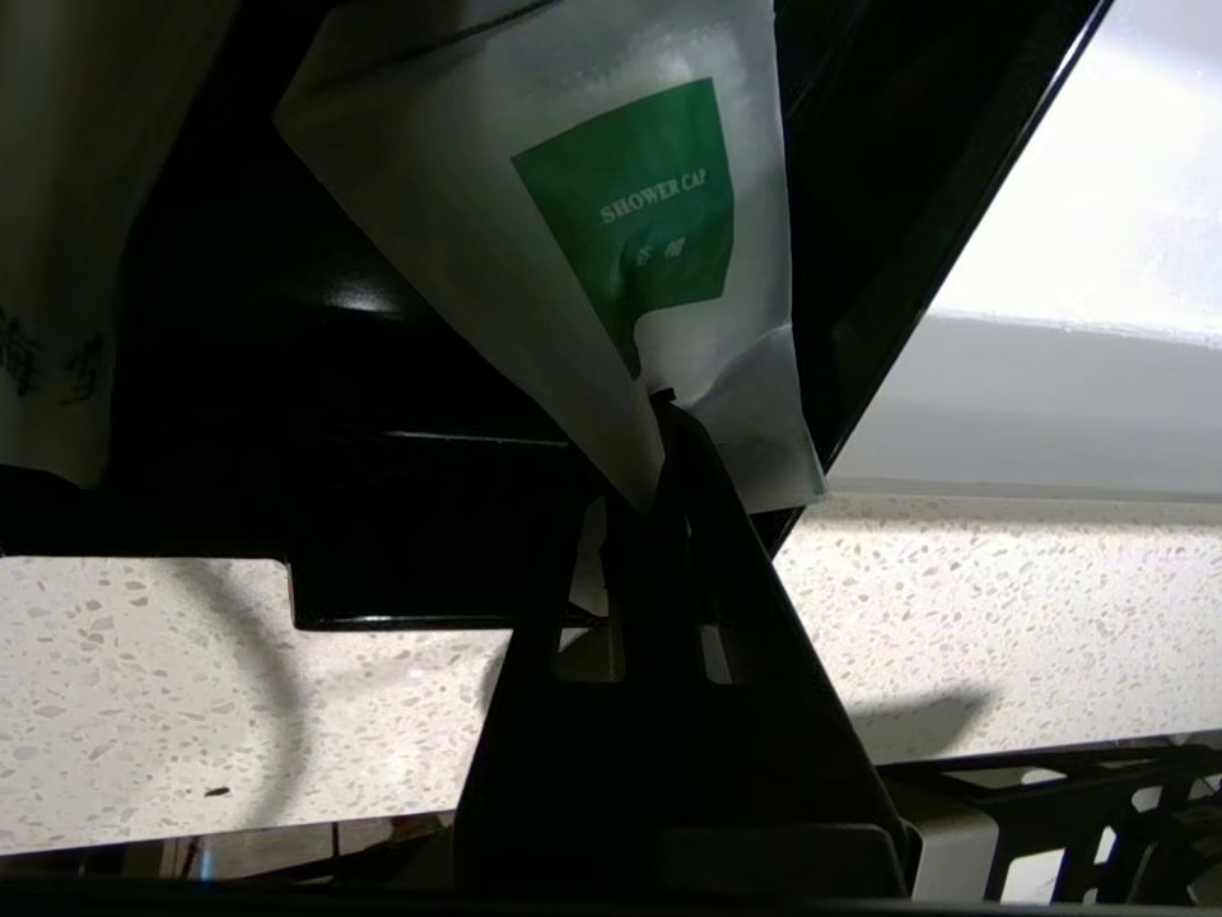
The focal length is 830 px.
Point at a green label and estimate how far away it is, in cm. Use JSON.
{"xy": [626, 180], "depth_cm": 10.7}
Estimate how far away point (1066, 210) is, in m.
0.341
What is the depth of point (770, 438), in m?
0.131
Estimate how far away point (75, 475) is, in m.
0.119
